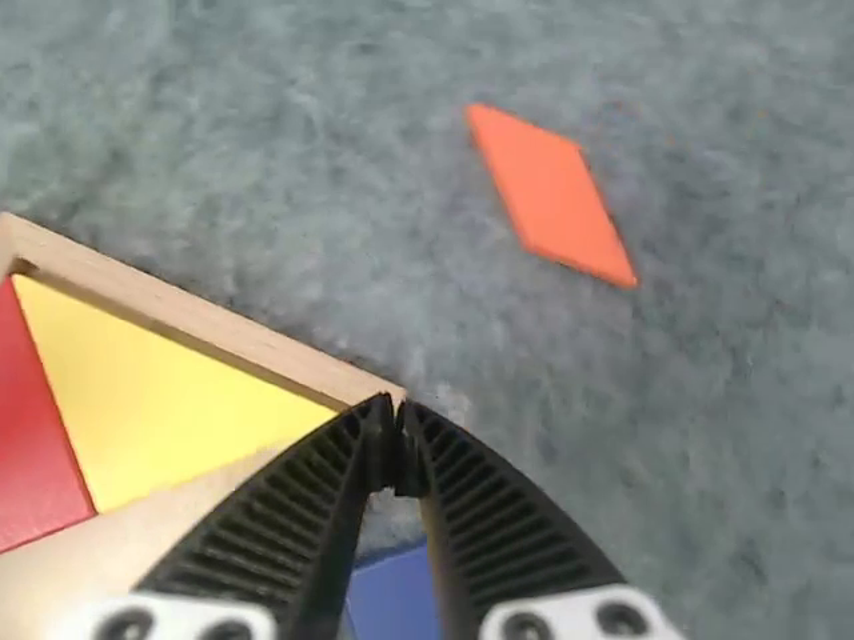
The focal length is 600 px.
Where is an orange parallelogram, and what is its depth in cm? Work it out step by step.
Pixel: (550, 196)
Endpoints: (509, 215), (592, 177)
Size in the image = √((592 − 509)² + (215 − 177)²) = 91 px
Physical size ≈ 2.8 cm
Distance = focal length × physical size / size in the image = 600 × 2.8 / 91 = 18.5 cm
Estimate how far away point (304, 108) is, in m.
0.190
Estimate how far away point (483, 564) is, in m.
0.085
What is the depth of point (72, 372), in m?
0.166
